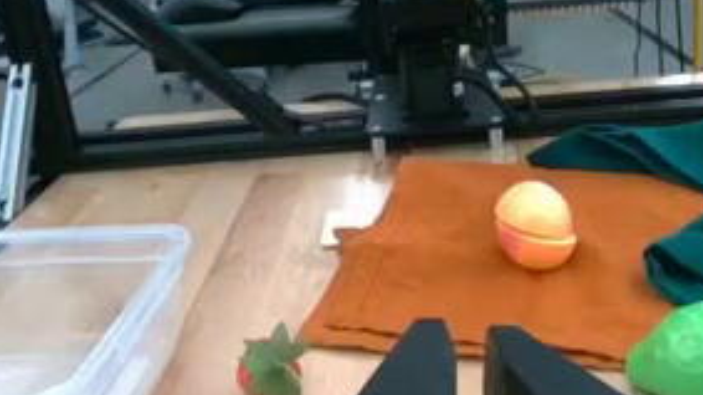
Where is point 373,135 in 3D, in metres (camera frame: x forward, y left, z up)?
(0.736, -0.021, 0.056)

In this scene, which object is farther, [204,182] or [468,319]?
[204,182]

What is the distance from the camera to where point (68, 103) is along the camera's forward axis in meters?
0.765

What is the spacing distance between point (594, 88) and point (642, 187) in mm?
265

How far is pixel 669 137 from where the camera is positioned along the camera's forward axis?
23.43 inches

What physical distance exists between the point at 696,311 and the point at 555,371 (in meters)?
0.305

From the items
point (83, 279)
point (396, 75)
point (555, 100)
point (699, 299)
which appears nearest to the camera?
point (699, 299)

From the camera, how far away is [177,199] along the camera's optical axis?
0.684 meters

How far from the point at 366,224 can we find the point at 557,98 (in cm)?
29.9

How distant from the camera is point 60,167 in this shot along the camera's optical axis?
77.6cm

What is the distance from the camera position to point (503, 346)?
0.099 metres

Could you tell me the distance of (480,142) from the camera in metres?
0.732

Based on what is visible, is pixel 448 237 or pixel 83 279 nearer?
pixel 83 279

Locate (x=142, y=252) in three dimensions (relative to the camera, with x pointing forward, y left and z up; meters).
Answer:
(0.456, 0.117, -0.031)

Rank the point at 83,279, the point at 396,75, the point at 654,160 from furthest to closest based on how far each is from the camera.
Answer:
1. the point at 396,75
2. the point at 654,160
3. the point at 83,279

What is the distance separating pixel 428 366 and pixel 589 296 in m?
0.395

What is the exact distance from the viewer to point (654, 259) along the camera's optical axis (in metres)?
0.473

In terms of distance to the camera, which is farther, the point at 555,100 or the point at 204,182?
the point at 555,100

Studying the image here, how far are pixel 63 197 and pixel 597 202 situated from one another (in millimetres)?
455

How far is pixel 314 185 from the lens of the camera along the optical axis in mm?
689

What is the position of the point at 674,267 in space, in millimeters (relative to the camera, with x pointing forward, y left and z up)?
(471, -192, -41)

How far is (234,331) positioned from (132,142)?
0.382m

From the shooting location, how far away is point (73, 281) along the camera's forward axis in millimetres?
492
